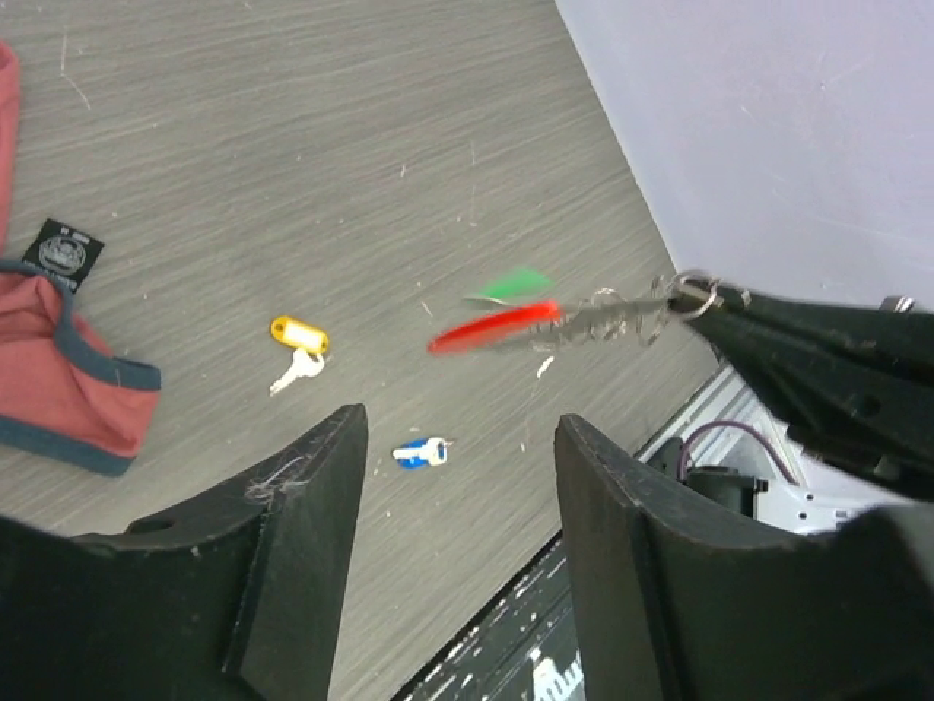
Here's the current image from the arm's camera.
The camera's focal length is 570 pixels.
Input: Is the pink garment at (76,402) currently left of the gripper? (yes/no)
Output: Yes.
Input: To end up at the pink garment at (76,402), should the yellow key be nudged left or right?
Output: left
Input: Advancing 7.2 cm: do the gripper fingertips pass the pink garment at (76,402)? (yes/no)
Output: No.
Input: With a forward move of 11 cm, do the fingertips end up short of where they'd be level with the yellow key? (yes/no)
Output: Yes.
